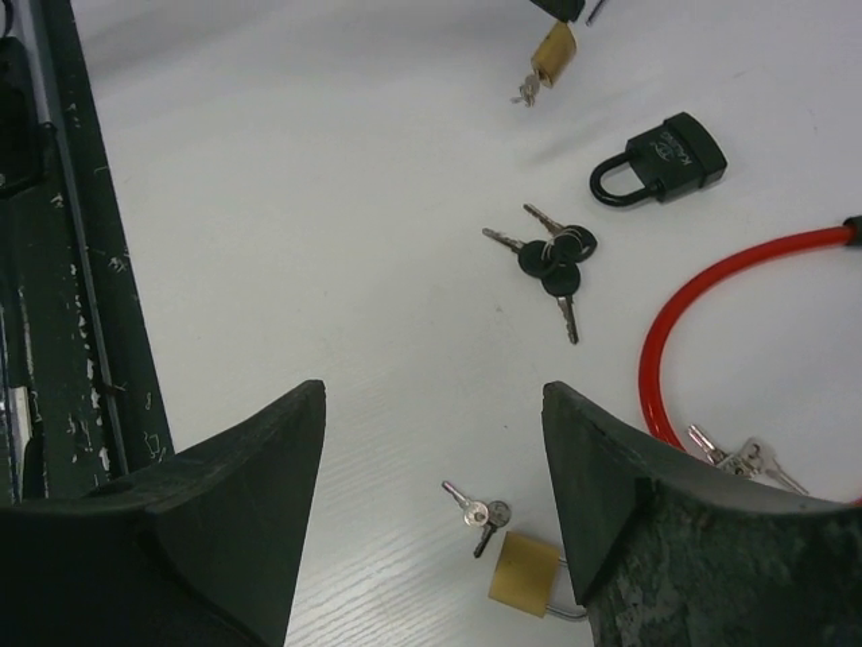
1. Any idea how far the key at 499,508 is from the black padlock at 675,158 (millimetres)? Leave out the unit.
267
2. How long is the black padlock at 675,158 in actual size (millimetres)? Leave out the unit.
88
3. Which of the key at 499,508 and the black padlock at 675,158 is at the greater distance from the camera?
black padlock
